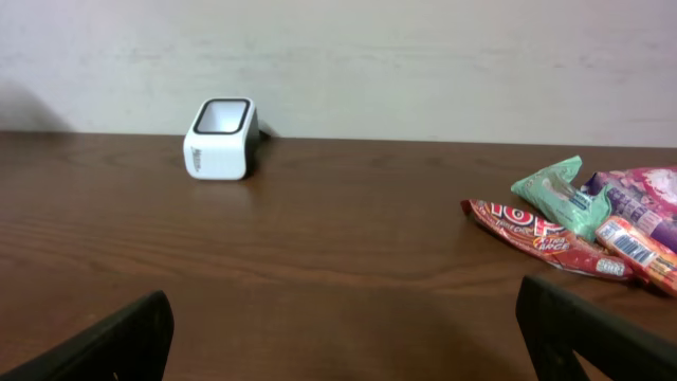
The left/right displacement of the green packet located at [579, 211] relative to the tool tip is 259 millimeters right.
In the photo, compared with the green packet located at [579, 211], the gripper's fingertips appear lower.
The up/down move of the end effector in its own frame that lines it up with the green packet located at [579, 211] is 101 millimeters down.
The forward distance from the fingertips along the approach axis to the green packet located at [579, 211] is 251 millimeters.
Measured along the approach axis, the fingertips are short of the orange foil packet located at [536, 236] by 232 millimeters.
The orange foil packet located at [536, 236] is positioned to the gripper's right.
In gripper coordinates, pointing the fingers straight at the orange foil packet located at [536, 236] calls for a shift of 208 millimeters right and 121 millimeters down.
